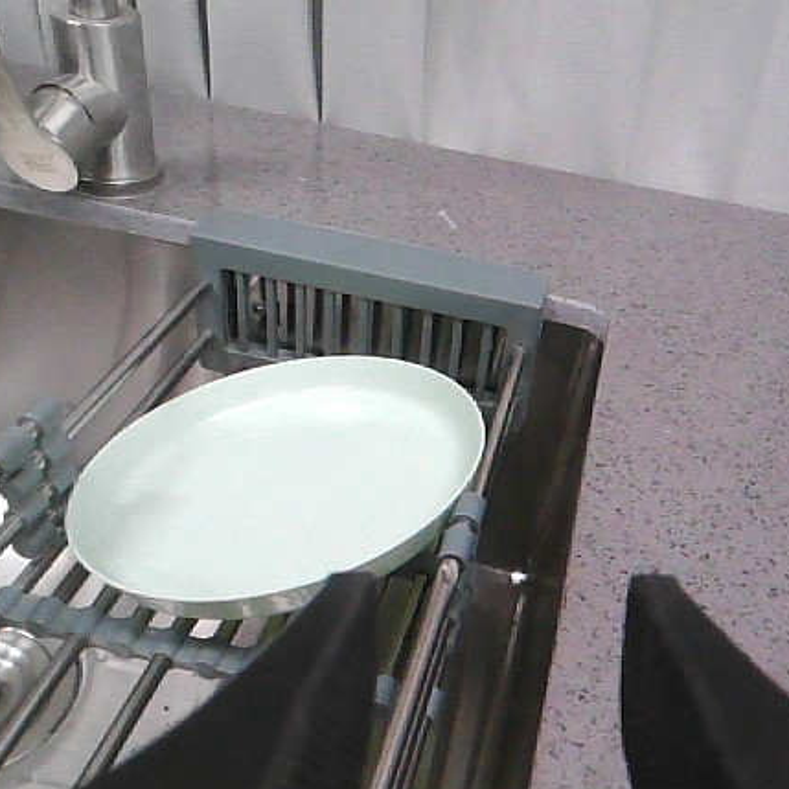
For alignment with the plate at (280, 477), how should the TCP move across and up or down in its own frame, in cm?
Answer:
10.3 centimetres to the left / 11.3 centimetres down.
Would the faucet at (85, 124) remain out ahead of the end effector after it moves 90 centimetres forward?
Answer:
Nope.
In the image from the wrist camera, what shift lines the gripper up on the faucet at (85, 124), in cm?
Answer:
20.9 centimetres to the left / 3.8 centimetres up.
